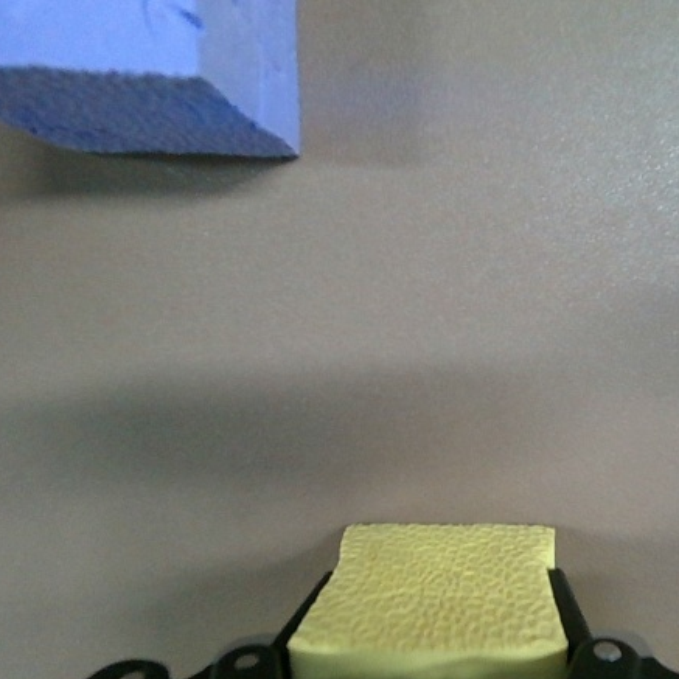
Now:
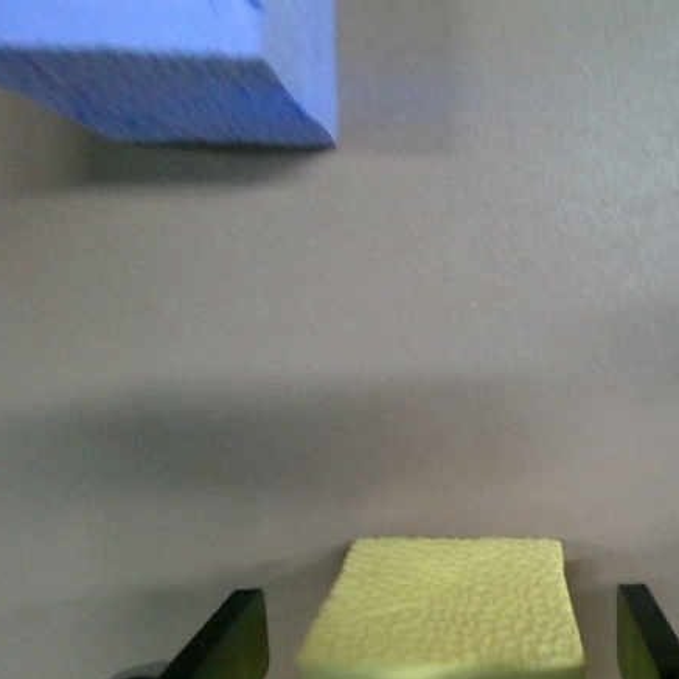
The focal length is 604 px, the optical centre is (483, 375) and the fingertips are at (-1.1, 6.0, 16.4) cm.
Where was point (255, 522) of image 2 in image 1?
[254, 510]
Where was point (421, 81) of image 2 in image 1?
[385, 91]
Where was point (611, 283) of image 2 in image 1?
[579, 297]
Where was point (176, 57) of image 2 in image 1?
[112, 75]
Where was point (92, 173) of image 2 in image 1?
[51, 184]
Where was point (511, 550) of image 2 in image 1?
[501, 536]
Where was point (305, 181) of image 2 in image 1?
[267, 191]
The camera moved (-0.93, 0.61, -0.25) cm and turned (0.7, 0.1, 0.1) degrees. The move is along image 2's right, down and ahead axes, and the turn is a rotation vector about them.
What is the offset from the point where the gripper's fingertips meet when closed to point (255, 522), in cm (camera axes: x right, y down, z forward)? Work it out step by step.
Match in image 1: (254, 510)
Lens distortion: small
With the camera's turn undone = (254, 510) rotated by (-0.7, -0.1, -0.1) degrees = (252, 518)
Shift in y = 518 - 522 = -4 px, too small to triangulate
Estimated depth ~ 17.3 cm
Right of the camera = (x - centre x) * depth / focal length = (255 - 483) * 17.3 / 604 = -6.5 cm
Down from the camera = (y - centre y) * depth / focal length = (522 - 375) * 17.3 / 604 = 4.2 cm
From the fingertips = (right, down, depth) - fingertips = (-6.5, 4.2, 17.3) - (-1.1, 6.0, 16.4) = (-5.4, -1.8, 0.9) cm
If I closed now, would that point be between the fingertips? no
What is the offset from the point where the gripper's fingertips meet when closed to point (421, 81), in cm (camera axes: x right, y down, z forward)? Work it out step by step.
Match in image 1: (385, 91)
Lens distortion: small
With the camera's turn undone = (385, 91) rotated by (-0.7, -0.1, -0.1) degrees = (384, 100)
Shift in x = 384 - 421 = -37 px
Pixels from centre = 384 - 483 = -99 px
Depth = (focal length * move right - pixels from centre * move ahead) / shift = (604 * (-0.93) - (-99) * (-0.25)) / (-37) = (-561.72 - 24.75) / (-37) = -586.47 / (-37) = 15.9 cm
Right of the camera = (x - centre x) * depth / focal length = (421 - 483) * 15.9 / 604 = -1.6 cm
Down from the camera = (y - centre y) * depth / focal length = (81 - 375) * 15.9 / 604 = -7.7 cm
From the fingertips = (right, down, depth) - fingertips = (-1.6, -7.7, 15.9) - (-1.1, 6.0, 16.4) = (-0.5, -13.7, -0.5) cm
If I closed now, would that point be between the fingertips? no
